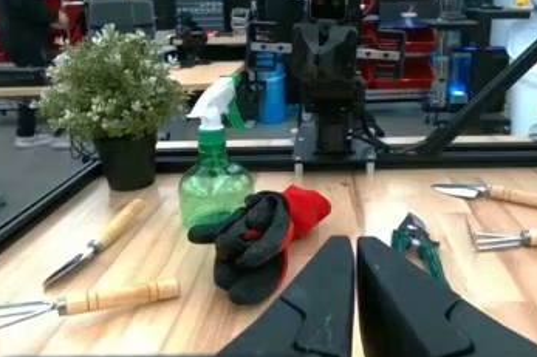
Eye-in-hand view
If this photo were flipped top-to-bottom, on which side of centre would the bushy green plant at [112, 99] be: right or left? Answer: left
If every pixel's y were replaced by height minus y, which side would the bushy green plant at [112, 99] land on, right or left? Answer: left
